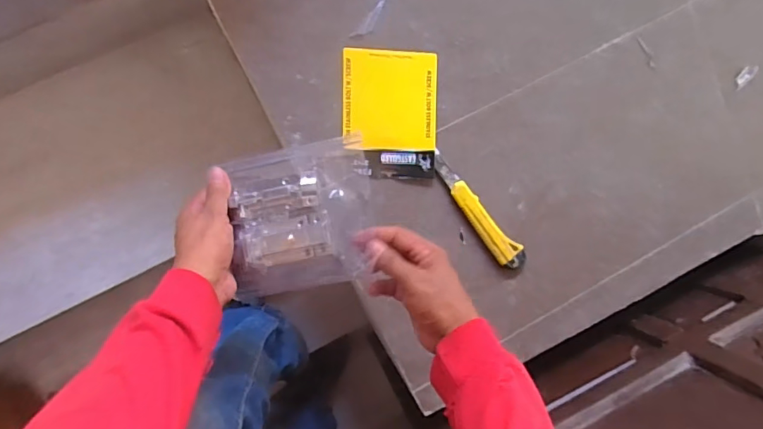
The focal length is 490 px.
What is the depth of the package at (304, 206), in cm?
49.6
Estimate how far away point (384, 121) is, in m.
0.638
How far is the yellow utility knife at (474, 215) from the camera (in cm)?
67.0
